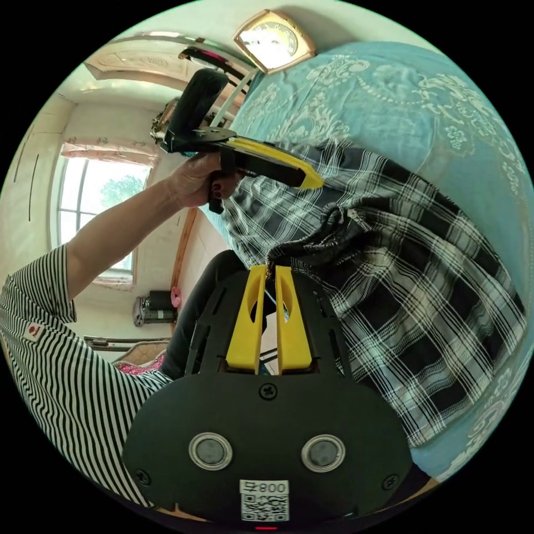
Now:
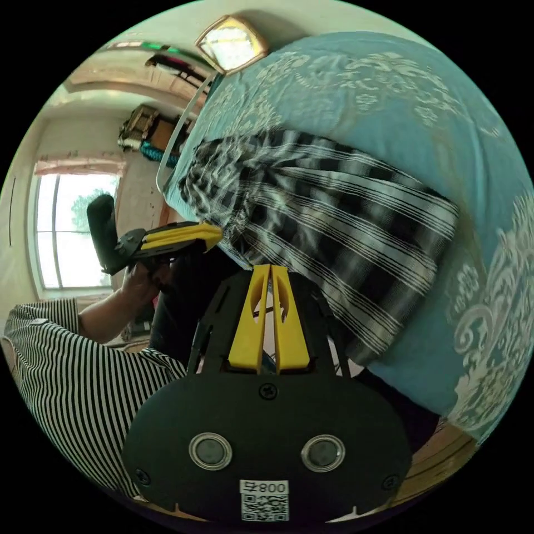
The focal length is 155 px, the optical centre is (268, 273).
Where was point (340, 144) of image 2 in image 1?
[441, 196]
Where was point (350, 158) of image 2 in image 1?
[454, 223]
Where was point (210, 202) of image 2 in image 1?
[249, 222]
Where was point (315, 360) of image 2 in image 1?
on the gripper
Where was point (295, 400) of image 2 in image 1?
on the gripper
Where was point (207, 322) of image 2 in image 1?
on the gripper
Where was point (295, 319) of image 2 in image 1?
moved
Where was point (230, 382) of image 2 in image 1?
on the gripper
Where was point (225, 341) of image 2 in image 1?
on the gripper
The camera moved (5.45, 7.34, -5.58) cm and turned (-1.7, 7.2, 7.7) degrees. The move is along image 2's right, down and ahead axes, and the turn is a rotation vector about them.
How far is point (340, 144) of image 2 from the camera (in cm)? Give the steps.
Same point in image 1: (441, 196)
Lens distortion: too large to triangulate
Estimated depth ≈ 16.0 cm
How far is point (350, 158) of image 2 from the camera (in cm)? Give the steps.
Same point in image 1: (454, 223)
Lens distortion: too large to triangulate
Estimated depth ≈ 15.2 cm
